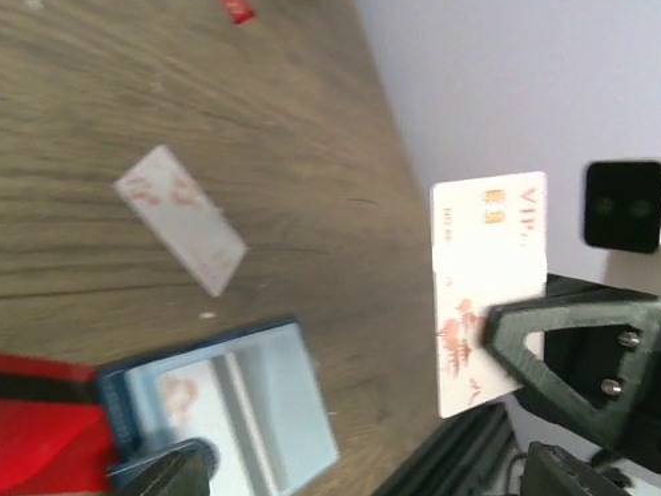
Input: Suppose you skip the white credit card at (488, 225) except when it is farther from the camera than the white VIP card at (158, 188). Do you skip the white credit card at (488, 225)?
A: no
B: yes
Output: B
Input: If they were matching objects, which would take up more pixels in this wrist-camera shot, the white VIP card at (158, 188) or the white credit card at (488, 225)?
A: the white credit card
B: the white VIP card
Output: A
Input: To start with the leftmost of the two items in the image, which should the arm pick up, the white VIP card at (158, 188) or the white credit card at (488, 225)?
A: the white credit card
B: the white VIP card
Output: B
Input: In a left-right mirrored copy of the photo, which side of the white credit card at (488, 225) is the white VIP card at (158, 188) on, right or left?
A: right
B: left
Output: A
